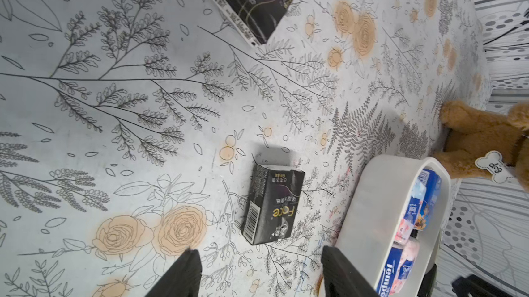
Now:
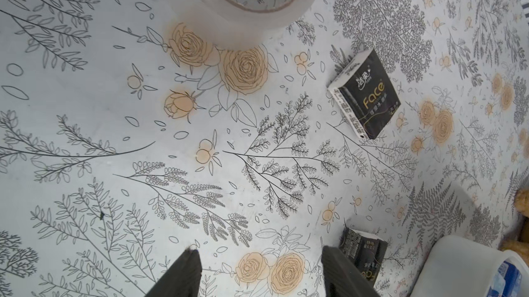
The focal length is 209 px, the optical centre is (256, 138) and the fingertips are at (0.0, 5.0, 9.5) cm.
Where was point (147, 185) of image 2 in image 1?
out of view
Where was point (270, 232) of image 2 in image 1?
[139, 185]
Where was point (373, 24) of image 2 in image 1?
out of view
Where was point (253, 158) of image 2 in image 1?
[73, 84]
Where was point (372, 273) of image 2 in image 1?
[289, 208]
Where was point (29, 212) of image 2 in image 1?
out of view
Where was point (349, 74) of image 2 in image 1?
out of view
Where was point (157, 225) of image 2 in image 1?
out of view
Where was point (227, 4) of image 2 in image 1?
out of view
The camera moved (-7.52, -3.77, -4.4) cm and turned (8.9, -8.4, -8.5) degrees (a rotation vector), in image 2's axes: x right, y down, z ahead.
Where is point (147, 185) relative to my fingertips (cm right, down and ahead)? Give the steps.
In image 1: out of view, so can't triangulate
Depth by eye ≈ 14.5 cm
Right of the camera ≈ -7.6 cm
Down from the camera ≈ 3.1 cm
From the fingertips = (right, down, depth) − fingertips = (-7.6, 3.1, 14.5) − (0.0, 5.0, 9.5) = (-7.6, -1.9, 5.0) cm
If I closed now, would that point be between the fingertips? no
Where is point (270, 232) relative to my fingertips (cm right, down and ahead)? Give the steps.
In image 1: (139, 185)
Lens distortion: small
Without the rotation = (139, 185) rotated by (-8.9, 8.4, 8.5) degrees = (165, 200)
Shift in x = 165 − 270 = -105 px
Pixels from centre = 165 − 256 = -91 px
Depth = (focal length × move right − pixels from centre × move ahead) ÷ shift = (209 × (-7.52) − (-91) × (-4.4)) ÷ (-105) = (-1571.68 − 400.4) ÷ (-105) = -1972.08 ÷ (-105) = 18.8 cm
Right of the camera ≈ 1.2 cm
Down from the camera ≈ 7.9 cm
From the fingertips = (right, down, depth) − fingertips = (1.2, 7.9, 18.8) − (0.0, 5.0, 9.5) = (1.2, 2.9, 9.3) cm
If I closed now, would that point be between the fingertips? no
